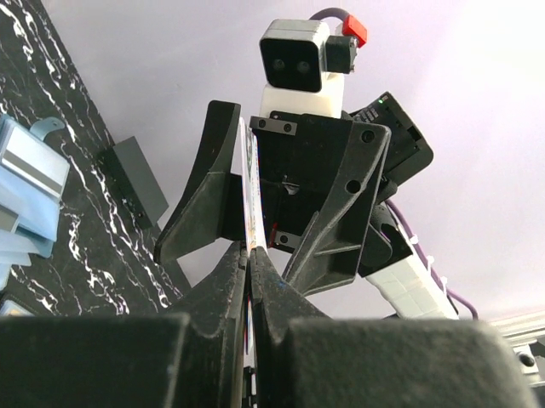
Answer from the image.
What depth does the camera see the small dark block at <130, 173> at?

64.7 cm

If I drew a straight line from the spot at pixel <192, 248> to the small dark block at <130, 173>, how long would it be?

46.5 cm

Any idea how far the spot at pixel <104, 199> is from the spot at pixel <20, 73>?

21.2 cm

What's the camera depth reading for the spot at pixel <450, 275>?

79.3 cm

What distance is the spot at pixel <104, 199> from the camera at?

58.6 cm

Let me know the depth of the spot at pixel <25, 249>.

35.0 cm

how far away is the spot at pixel <289, 155> from the spot at pixel <450, 275>

66.9 cm

